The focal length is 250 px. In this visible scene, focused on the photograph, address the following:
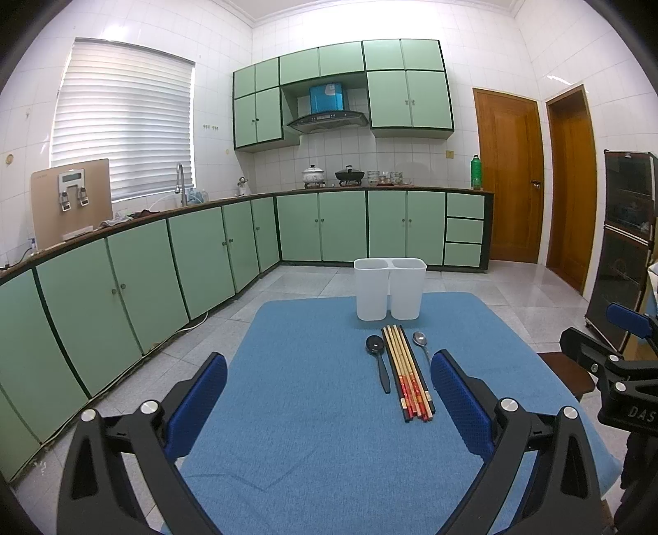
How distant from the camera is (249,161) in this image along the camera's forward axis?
272.3 cm

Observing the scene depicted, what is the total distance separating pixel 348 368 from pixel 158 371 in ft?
3.909

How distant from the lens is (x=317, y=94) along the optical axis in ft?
6.841

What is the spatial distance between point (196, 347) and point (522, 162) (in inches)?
134.45

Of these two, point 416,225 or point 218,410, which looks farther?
point 416,225

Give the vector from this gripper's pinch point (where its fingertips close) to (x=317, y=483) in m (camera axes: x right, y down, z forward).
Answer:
(-0.012, 0.188, 0.080)

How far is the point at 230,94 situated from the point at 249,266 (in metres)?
2.031

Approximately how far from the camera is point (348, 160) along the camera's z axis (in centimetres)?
254.4

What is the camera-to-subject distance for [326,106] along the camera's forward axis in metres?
2.124

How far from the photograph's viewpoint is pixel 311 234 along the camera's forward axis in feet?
8.026

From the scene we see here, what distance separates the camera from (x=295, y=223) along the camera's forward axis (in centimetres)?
244.8

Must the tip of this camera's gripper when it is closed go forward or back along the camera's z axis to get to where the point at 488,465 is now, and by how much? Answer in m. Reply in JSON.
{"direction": "back", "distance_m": 0.090}

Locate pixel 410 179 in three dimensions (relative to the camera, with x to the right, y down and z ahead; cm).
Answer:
(86.7, -106.6, 243.1)

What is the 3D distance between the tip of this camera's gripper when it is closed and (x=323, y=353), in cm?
32.8

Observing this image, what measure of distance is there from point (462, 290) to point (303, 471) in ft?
6.251

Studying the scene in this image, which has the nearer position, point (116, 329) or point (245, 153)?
point (116, 329)

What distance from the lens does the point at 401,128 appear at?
1.939 metres

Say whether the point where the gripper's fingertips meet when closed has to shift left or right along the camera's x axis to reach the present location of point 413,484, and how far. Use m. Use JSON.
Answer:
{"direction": "right", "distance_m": 0.092}

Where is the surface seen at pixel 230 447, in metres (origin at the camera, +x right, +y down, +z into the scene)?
(-0.125, 0.213, 0.252)

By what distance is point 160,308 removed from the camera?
121.7 cm

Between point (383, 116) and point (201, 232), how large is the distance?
1.825 meters

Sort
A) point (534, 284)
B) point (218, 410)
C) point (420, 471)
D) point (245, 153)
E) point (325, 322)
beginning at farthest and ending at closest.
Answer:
point (245, 153), point (534, 284), point (325, 322), point (218, 410), point (420, 471)

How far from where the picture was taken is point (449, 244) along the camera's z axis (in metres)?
2.086

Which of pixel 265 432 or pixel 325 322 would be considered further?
pixel 325 322

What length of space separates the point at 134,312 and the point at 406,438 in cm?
136.8

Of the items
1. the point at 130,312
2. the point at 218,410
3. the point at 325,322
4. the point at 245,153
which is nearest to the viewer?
the point at 218,410

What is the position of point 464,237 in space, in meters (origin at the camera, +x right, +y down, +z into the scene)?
(1.217, -0.382, 2.013)
